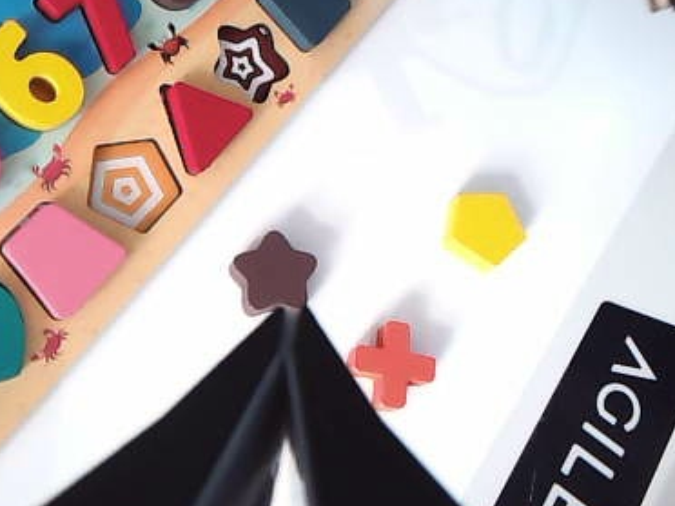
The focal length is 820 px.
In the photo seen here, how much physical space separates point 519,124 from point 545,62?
42mm

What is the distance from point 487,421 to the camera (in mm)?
356

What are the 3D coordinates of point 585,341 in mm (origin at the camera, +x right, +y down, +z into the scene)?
(128, 46, 430)

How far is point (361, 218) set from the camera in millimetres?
366

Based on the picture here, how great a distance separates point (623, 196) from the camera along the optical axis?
41.7 cm

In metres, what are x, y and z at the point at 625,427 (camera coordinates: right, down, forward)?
(0.146, 0.088, 0.426)

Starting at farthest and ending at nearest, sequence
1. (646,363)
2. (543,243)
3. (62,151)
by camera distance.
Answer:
(646,363) > (543,243) > (62,151)

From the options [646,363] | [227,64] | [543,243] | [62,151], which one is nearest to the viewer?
[62,151]

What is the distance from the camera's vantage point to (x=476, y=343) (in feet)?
1.203

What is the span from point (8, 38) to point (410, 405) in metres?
0.213

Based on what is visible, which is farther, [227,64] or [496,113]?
[496,113]

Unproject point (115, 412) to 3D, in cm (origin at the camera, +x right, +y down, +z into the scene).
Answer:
(-8.3, 5.9, 31.1)

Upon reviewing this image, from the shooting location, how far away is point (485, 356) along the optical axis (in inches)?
14.41

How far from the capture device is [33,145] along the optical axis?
0.999 feet

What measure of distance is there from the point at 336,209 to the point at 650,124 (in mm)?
189

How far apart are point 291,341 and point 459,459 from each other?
0.258 m

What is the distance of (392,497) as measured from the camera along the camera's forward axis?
7.3cm

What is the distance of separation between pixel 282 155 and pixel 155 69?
6.5 cm

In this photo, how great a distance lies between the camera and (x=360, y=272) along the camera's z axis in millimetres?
359

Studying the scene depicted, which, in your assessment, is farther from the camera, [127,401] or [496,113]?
[496,113]

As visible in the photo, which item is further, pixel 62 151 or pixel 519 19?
pixel 519 19

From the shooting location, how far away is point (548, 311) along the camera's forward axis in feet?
1.262

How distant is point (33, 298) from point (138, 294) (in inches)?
1.59
